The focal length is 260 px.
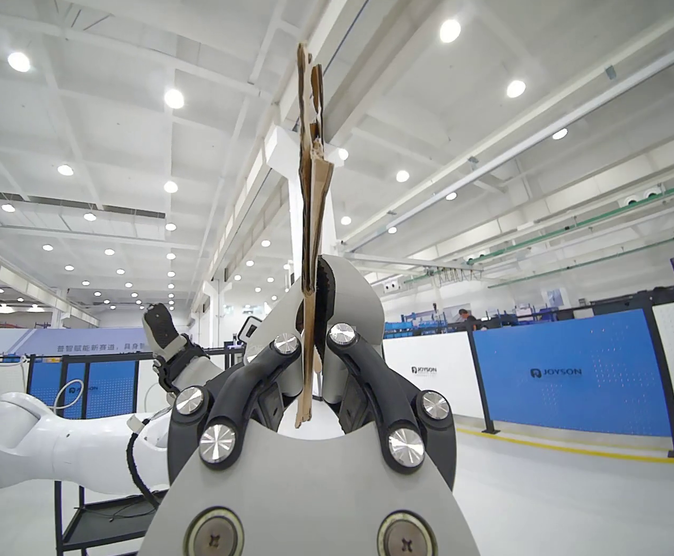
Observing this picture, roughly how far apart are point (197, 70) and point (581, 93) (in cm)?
519.0

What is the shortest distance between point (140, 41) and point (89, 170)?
2.52 meters

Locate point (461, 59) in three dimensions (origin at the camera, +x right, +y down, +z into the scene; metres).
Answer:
(1.586, -2.774, 3.117)

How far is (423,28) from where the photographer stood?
2.54m

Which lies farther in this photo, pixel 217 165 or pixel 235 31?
pixel 217 165

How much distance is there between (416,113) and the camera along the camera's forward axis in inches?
148.88

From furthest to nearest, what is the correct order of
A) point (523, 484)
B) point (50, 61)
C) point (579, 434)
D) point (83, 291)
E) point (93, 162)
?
point (83, 291)
point (93, 162)
point (50, 61)
point (579, 434)
point (523, 484)

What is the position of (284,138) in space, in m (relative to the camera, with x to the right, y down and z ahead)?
(-0.742, -1.858, 3.331)

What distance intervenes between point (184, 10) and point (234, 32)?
535 mm

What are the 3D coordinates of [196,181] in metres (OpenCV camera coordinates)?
(-2.700, -1.789, 4.602)

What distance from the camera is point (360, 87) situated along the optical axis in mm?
3278

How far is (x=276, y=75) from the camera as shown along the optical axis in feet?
10.63

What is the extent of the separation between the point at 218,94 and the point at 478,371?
4.79 m

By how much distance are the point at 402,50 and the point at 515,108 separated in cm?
233.7

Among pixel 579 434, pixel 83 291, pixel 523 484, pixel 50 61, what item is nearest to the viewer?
pixel 523 484

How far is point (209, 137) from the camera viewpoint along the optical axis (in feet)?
12.69

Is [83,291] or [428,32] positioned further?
[83,291]

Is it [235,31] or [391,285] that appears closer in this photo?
[235,31]

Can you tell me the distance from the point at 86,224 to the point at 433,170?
7270mm

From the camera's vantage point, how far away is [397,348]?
377.2cm

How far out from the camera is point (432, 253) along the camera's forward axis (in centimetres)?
745.2

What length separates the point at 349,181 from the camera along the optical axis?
4.95 meters

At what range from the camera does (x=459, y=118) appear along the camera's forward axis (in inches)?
155.69
